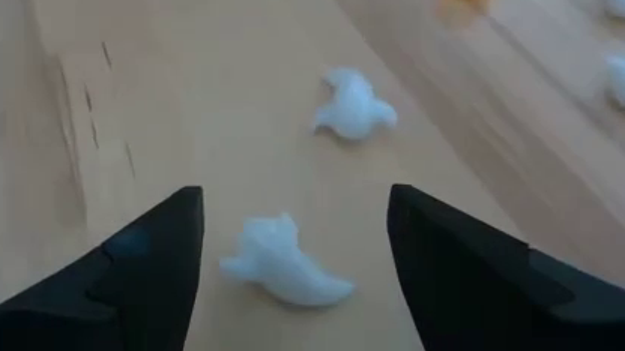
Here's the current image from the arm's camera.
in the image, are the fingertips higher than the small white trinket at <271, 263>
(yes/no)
yes

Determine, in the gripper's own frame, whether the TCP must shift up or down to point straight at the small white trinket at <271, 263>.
down

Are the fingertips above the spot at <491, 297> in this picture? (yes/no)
yes

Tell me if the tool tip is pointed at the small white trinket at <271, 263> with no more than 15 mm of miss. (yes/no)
no

